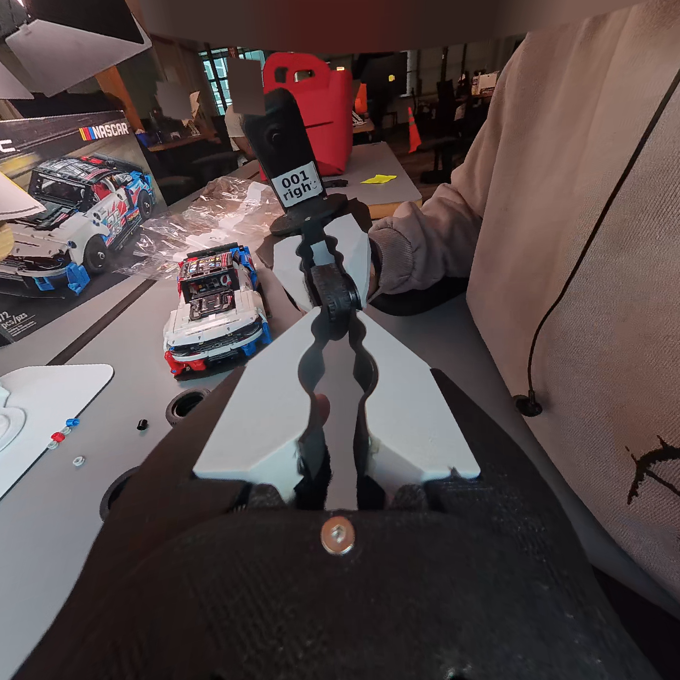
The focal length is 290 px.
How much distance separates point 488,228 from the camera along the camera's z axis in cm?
27.8

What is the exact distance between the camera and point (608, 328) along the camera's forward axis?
0.154m

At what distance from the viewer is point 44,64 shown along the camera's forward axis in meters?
0.461

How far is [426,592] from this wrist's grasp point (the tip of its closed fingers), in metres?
0.122

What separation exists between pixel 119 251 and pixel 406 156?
5.433m

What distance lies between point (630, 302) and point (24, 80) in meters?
0.873

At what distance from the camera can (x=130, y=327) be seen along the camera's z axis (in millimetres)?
436

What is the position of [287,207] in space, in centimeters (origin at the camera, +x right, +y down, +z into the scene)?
(-4.9, -12.6, 27.0)

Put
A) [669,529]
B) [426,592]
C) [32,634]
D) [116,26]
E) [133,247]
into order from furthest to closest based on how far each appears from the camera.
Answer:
[133,247] > [116,26] > [32,634] > [669,529] > [426,592]

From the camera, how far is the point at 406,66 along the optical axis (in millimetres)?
4704

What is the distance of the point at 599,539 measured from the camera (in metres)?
0.174

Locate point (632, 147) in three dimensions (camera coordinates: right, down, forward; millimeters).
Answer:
(137, -91, 134)

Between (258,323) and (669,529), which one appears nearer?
(669,529)

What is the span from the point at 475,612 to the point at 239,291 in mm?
385

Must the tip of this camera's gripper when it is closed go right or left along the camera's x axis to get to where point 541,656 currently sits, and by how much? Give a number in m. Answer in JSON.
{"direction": "right", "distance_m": 0.027}

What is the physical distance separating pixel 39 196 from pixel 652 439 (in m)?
0.740

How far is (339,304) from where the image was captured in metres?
0.145

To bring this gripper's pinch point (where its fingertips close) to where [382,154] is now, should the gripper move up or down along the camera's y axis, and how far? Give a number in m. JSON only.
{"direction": "up", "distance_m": 0.767}

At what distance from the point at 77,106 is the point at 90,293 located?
15.34 inches

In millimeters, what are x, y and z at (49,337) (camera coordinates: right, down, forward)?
(-453, -4, 445)

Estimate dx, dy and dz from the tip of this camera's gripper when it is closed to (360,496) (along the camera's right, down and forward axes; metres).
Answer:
(0.015, 0.129, 0.057)

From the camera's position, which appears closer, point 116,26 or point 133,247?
point 116,26

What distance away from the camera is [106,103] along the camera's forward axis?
2.137 feet

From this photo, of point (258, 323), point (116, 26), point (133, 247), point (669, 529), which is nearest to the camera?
point (669, 529)

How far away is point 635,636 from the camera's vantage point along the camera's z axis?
0.433 feet

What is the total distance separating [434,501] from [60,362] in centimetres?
51.7

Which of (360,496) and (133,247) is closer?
(360,496)
